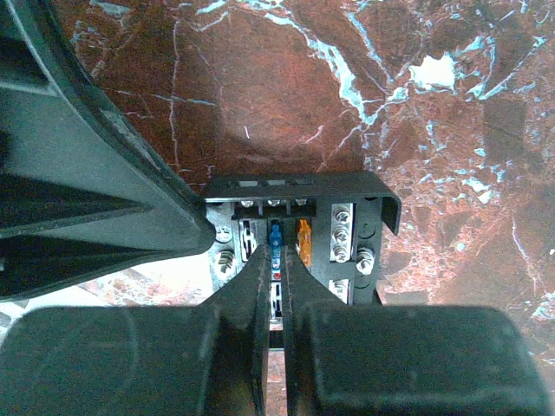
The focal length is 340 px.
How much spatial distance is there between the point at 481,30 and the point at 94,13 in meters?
0.16

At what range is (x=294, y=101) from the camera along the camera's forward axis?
0.15 meters

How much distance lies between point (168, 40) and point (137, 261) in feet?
0.30

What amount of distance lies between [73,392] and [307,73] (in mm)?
145

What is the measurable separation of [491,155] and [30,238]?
193 mm

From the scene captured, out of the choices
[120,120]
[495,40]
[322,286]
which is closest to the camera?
[322,286]

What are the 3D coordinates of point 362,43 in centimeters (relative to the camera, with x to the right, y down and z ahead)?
(3.5, -7.1, 14.4)

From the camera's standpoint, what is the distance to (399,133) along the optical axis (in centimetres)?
16.0

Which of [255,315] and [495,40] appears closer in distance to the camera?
[255,315]

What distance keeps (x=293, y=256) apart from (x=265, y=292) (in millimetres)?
36

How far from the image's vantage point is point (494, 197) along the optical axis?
17.4 centimetres

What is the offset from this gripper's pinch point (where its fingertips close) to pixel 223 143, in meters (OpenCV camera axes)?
(-0.021, -0.050, 0.012)

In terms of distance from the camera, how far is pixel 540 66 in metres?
0.15

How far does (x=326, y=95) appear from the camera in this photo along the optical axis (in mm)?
152

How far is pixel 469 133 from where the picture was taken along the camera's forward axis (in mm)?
160

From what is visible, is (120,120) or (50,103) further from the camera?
(120,120)

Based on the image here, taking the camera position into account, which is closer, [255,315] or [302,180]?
[255,315]

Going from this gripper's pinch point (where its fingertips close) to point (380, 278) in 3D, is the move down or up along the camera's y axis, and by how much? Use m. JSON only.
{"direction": "down", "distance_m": 0.021}

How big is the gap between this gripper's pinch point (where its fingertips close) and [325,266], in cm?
2.8

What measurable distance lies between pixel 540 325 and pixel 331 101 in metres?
0.19

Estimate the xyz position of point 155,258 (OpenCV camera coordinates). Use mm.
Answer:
(-47, 18, 129)

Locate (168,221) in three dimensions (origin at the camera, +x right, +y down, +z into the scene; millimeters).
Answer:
(-41, 4, 124)

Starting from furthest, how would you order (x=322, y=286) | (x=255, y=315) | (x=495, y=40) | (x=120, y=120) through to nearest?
1. (x=495, y=40)
2. (x=120, y=120)
3. (x=322, y=286)
4. (x=255, y=315)

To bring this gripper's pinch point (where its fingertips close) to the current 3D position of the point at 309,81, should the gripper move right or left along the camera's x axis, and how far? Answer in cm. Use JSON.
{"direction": "right", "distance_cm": 1.9}

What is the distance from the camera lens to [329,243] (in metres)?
0.15

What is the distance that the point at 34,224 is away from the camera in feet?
0.32

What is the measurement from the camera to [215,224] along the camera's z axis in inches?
5.86
